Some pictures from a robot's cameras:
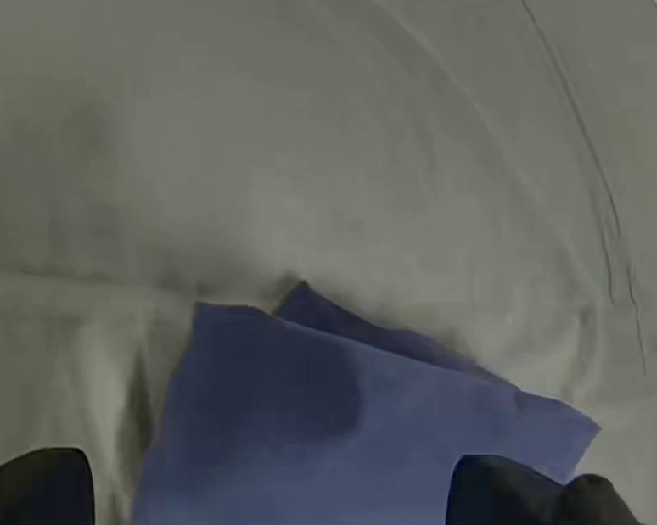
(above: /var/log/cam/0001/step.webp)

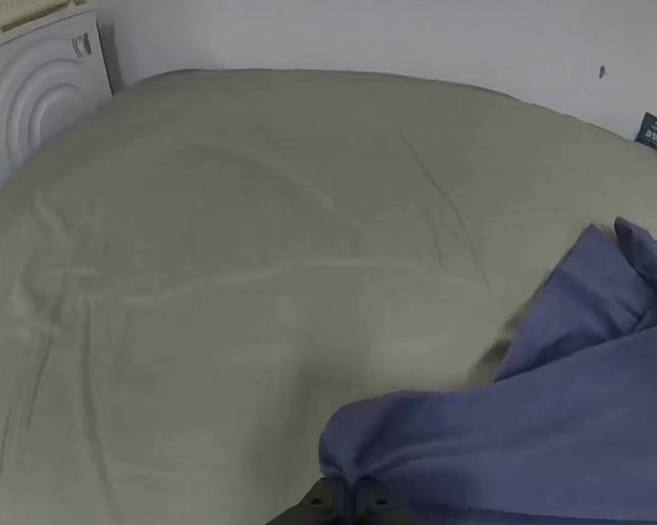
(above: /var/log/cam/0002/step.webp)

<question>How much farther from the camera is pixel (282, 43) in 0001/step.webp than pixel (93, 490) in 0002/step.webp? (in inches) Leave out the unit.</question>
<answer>4.4</answer>
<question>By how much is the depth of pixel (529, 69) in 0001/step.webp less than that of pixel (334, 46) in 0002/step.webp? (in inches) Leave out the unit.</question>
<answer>21.9</answer>
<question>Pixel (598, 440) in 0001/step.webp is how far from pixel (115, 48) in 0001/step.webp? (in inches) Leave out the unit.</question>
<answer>15.8</answer>
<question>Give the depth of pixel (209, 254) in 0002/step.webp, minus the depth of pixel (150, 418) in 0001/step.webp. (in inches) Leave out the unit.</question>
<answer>5.1</answer>
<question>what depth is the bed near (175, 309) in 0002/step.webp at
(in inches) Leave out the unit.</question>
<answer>10.4</answer>
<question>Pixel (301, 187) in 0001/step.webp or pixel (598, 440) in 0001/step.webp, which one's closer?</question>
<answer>pixel (301, 187) in 0001/step.webp</answer>
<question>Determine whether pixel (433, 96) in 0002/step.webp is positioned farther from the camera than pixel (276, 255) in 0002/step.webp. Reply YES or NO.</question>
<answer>YES</answer>
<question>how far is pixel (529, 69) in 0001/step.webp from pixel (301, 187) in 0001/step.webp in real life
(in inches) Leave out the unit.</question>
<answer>11.2</answer>
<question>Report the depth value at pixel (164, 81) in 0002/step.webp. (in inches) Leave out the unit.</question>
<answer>35.3</answer>
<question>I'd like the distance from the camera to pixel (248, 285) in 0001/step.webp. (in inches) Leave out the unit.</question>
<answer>8.6</answer>
